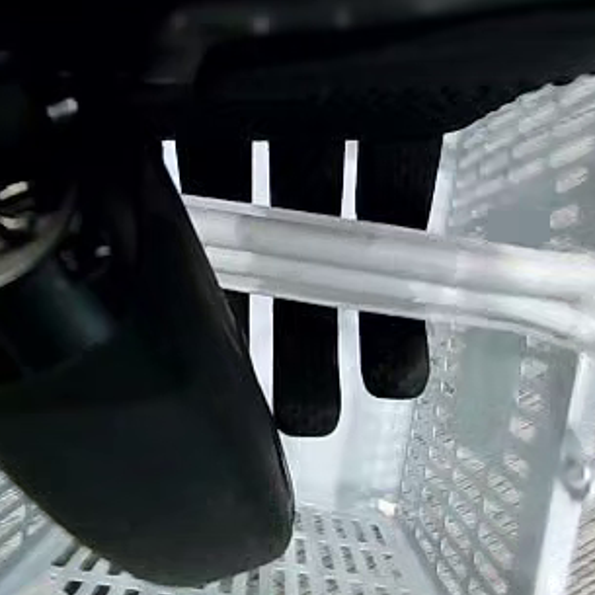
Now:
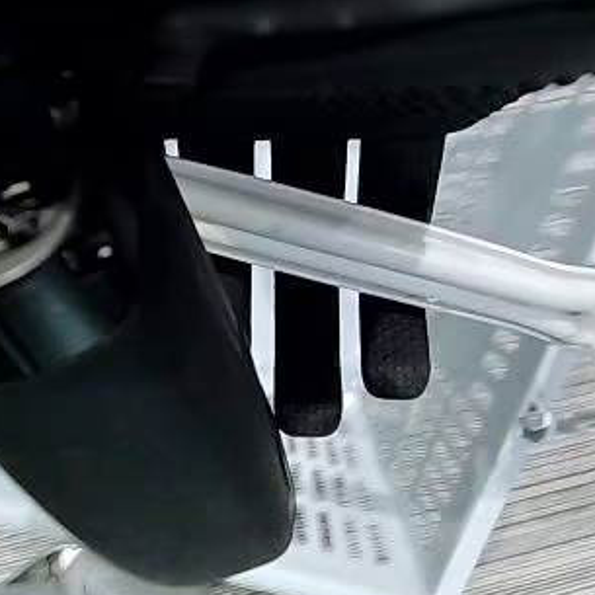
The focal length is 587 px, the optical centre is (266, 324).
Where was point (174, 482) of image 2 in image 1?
on the gripper
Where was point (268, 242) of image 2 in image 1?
moved
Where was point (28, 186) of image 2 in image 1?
on the gripper
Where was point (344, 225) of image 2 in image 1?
moved
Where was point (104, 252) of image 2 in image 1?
on the gripper
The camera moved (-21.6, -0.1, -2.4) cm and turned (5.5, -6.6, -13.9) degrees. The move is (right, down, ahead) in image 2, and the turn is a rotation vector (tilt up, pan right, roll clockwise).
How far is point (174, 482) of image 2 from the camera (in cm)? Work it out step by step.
Match in image 1: it moves with the camera, so can't triangulate
Depth ≈ 7.9 cm
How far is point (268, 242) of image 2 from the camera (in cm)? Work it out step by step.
Match in image 1: it moved, so can't triangulate
Depth ≈ 10.8 cm
